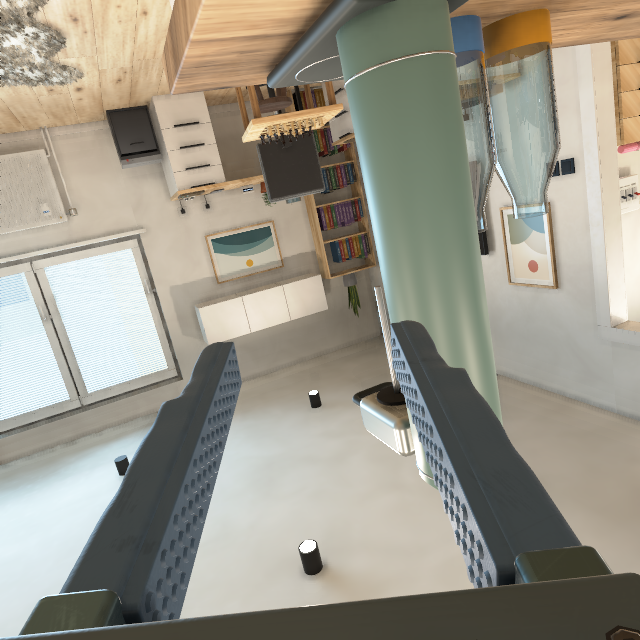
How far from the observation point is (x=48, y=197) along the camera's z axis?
12.727ft

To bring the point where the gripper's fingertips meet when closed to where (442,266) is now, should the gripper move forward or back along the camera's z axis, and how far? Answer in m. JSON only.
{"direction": "forward", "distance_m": 0.241}

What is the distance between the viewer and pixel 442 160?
1.282 feet

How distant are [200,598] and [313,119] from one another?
2376mm

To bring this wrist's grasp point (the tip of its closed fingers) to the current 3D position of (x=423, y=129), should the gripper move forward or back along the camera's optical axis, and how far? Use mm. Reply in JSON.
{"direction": "forward", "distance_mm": 215}

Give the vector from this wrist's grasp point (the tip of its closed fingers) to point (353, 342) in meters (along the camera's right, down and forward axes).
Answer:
(0.372, 0.237, 5.097)

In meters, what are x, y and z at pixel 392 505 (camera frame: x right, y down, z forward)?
(0.374, 0.956, 2.457)

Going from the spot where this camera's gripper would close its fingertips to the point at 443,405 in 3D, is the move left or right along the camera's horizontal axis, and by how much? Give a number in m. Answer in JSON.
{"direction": "right", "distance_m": 0.031}

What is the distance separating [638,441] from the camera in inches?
99.68

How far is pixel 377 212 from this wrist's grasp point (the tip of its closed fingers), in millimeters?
283

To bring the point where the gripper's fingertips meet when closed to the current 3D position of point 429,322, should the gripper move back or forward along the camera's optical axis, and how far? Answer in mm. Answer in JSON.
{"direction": "forward", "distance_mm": 257}

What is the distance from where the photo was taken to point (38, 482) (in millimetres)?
3609

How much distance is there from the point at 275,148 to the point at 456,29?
311.7 cm

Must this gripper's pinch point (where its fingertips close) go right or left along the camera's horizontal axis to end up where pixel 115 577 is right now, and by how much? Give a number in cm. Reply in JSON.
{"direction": "left", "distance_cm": 3.1}

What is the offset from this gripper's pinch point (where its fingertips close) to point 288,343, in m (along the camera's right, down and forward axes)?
(-0.327, 0.233, 4.802)

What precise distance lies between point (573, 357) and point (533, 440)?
643mm

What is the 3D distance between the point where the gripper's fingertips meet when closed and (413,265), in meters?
0.267

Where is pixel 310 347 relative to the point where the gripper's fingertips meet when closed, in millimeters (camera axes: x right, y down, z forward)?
(-99, 281, 4905)

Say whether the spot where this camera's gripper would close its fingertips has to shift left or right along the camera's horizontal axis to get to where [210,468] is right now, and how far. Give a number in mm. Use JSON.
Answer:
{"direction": "left", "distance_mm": 25}

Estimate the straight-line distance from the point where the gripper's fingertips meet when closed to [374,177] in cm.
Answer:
28.4
